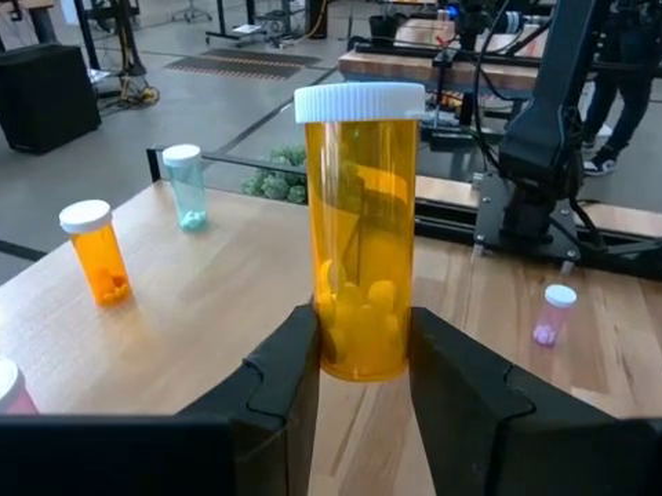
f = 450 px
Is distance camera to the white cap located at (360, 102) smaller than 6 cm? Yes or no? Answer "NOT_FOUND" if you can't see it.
no
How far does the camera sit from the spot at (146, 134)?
About 321.0 cm.
